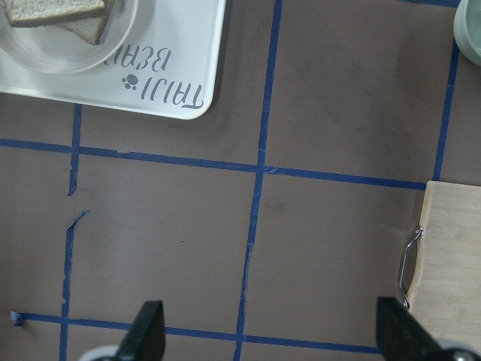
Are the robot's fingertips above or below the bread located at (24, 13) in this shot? below
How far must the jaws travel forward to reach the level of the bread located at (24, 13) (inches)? 9.9 inches
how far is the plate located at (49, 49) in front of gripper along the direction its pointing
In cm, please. 30.7 centimetres
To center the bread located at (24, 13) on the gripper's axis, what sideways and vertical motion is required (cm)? 25.6 centimetres left and 21.8 centimetres up
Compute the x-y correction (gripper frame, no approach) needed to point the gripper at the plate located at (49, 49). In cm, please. 26.0 centimetres left and 19.3 centimetres up
